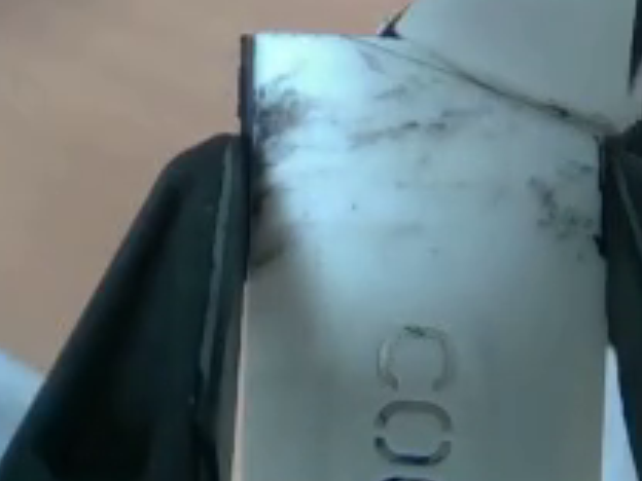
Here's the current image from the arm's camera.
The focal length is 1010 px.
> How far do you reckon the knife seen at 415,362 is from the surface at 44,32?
Approximately 22.3 inches.
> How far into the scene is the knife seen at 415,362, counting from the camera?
Approximately 4.9 inches.
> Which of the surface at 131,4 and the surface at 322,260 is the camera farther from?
The surface at 131,4.
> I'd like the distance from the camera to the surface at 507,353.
Approximately 4.9 inches.
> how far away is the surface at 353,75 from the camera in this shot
Approximately 5.0 inches.
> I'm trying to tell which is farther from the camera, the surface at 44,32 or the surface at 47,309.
The surface at 44,32.
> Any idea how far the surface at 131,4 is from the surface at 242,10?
Approximately 2.9 inches.
